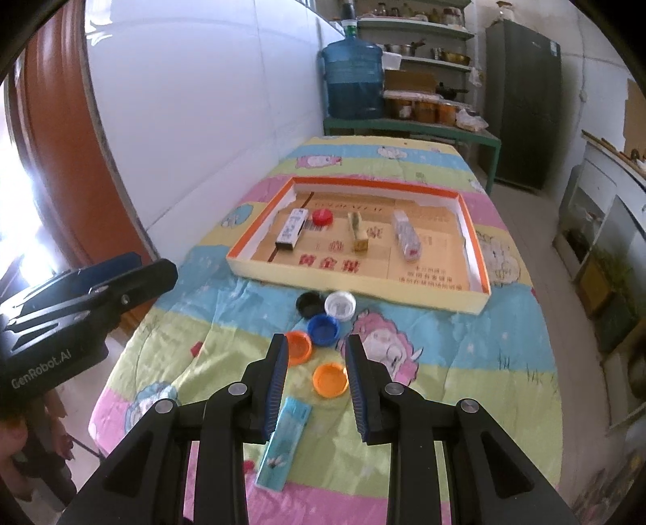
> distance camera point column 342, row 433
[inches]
6.7 in
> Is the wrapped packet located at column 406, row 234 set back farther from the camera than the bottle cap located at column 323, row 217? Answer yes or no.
no
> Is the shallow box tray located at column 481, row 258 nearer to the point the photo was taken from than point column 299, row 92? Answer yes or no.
yes
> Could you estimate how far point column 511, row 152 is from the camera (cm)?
136.4 cm
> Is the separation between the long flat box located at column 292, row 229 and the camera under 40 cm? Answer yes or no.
yes
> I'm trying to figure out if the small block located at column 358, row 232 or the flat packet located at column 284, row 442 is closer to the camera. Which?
the flat packet
